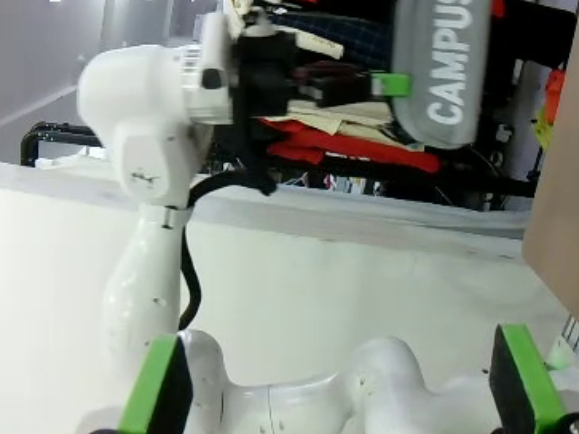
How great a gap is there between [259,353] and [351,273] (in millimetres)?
436

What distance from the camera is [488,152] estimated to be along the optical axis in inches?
115.66

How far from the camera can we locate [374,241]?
1.893 m

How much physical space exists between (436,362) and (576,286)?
135.6 cm

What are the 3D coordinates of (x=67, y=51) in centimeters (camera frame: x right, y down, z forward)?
(-134.2, -96.4, 320.2)

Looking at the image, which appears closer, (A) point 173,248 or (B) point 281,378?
(A) point 173,248

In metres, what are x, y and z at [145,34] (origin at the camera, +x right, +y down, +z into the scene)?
(-1.275, -1.573, 4.785)

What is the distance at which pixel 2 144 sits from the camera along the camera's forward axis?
2543 millimetres

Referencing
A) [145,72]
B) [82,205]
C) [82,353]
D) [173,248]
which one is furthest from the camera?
[82,353]

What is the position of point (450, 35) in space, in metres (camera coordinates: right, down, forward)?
(0.170, -0.192, 0.576)

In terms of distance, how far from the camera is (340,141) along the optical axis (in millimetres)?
1950

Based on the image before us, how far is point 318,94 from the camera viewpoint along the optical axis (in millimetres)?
569

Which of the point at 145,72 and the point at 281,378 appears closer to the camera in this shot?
the point at 145,72

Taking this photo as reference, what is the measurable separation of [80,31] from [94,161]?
1.549 m

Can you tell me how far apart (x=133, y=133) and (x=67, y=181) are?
153.2 centimetres

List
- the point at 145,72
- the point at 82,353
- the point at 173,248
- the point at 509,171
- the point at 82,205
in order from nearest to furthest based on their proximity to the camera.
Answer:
1. the point at 145,72
2. the point at 173,248
3. the point at 82,205
4. the point at 82,353
5. the point at 509,171

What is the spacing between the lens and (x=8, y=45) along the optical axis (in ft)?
7.918

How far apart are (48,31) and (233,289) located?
6.278 feet

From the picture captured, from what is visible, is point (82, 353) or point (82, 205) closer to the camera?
point (82, 205)

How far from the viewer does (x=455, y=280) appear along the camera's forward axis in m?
1.929

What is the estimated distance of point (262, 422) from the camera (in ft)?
2.716

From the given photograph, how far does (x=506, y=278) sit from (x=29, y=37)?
8.090ft

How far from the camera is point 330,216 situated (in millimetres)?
2040
